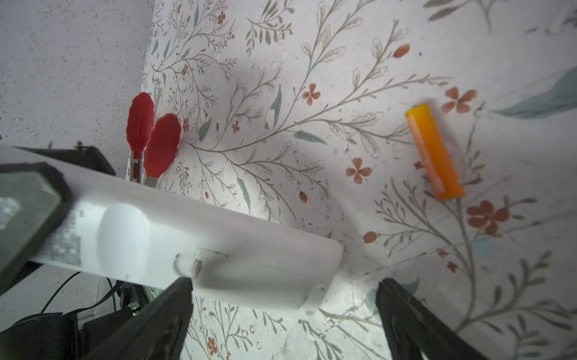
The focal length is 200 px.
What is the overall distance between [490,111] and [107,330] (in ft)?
1.358

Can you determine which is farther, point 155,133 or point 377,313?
point 155,133

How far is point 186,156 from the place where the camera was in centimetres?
26.0

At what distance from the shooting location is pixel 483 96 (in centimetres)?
8.8

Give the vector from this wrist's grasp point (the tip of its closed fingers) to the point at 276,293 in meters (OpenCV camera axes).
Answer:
(-0.004, 0.006, 0.007)

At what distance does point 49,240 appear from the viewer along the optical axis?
89mm

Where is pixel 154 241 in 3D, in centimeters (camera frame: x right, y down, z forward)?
(-6.0, 2.9, 9.1)

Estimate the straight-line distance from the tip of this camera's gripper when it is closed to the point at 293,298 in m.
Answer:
0.013

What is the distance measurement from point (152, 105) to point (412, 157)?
0.376 m

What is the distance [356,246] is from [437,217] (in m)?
0.043

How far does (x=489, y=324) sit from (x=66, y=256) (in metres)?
0.185

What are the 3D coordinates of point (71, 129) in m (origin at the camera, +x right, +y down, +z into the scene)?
(-0.435, -0.085, 0.408)

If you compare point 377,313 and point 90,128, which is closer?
point 377,313

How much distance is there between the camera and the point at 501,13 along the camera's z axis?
86 millimetres

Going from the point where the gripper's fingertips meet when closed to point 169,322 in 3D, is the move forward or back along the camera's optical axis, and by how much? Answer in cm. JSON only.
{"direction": "back", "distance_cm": 1.7}

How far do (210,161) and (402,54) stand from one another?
192mm

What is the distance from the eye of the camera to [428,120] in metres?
0.093

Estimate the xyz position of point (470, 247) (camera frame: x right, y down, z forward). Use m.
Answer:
(0.080, 0.030, 0.088)

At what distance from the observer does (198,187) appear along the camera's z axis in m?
0.236

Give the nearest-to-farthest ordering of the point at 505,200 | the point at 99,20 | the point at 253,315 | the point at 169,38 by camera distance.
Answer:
the point at 505,200
the point at 253,315
the point at 169,38
the point at 99,20

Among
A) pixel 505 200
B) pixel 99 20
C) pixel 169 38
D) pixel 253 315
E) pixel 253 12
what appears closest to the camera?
pixel 505 200

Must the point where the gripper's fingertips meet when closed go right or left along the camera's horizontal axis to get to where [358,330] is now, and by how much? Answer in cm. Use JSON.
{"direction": "right", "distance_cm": 4.2}

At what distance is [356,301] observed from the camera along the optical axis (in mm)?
116

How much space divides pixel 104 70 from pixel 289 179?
1.657ft

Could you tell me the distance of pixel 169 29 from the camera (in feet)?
1.072

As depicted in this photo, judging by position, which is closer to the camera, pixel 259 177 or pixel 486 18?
pixel 486 18

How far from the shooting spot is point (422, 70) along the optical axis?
0.103m
